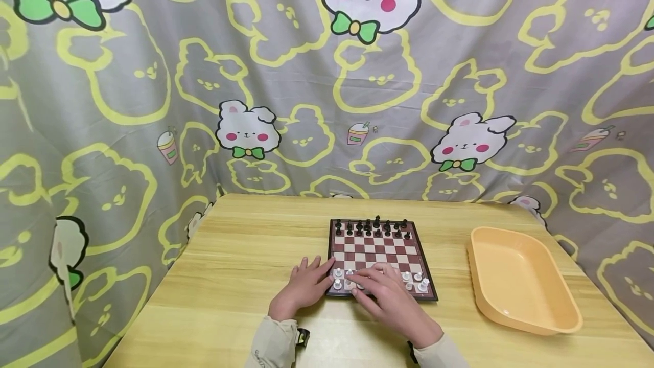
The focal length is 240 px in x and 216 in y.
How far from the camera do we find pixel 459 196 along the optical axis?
75.9 centimetres

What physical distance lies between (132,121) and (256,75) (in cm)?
26.6

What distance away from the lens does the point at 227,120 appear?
2.090 ft

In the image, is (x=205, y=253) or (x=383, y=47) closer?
(x=383, y=47)

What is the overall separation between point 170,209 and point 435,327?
1.947 feet

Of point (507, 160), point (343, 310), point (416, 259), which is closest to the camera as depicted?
point (343, 310)

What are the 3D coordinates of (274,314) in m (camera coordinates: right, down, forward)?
(-0.092, 0.251, 0.414)

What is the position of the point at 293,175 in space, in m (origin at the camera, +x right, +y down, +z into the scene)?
(-0.104, -0.034, 0.740)

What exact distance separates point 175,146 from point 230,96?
0.619ft

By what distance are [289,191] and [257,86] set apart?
37.4 cm

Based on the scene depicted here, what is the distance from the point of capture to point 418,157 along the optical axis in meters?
0.68

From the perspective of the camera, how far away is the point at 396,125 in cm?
62.0

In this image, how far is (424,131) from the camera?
24.70 inches

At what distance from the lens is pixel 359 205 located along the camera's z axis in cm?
75.4

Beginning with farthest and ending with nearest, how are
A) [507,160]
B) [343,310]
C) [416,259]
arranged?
[507,160] > [416,259] > [343,310]

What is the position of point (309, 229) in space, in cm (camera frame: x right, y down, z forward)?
(-5.0, 14.0, 67.1)

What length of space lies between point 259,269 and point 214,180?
1.195 ft

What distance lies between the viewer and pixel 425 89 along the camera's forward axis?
21.99 inches

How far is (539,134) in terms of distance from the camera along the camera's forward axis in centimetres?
60.4

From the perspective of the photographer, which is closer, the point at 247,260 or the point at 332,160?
the point at 247,260

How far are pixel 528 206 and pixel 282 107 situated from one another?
809mm

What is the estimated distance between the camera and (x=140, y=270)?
487 mm

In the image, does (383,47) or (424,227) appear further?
(424,227)
